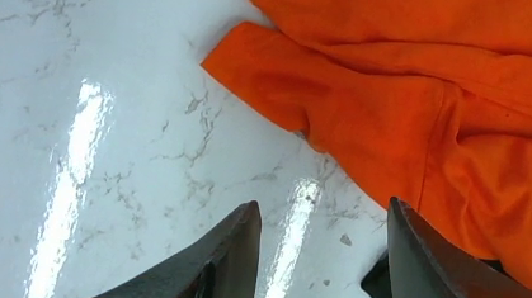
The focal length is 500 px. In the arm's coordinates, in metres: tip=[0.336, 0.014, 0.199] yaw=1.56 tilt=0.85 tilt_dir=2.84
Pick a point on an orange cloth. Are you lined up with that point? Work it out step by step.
Orange cloth: pixel (425, 61)
Going straight down, the gripper lands at: (234, 156)
Gap right in the image ≈ 0.128 m
Gap up in the image ≈ 0.063 m
Image right, in the arm's axes = (cos(yaw), sin(yaw)) = (cos(1.56), sin(1.56)) = (0.011, 1.000)
Image up, in the arm's axes = (-sin(yaw), cos(yaw)) = (-1.000, 0.011)
Move = gap right * image right + gap up * image up = 0.128 * (0.011, 1.000) + 0.063 * (-1.000, 0.011) = (-0.062, 0.129) m
Target = tip + move = (0.336, 0.014) + (-0.062, 0.129) = (0.274, 0.143) m
Distance to move = sqrt((-0.062)^2 + 0.129^2) = 0.143 m
Lined up (within 0.02 m)? 0.143 >= 0.02, so no
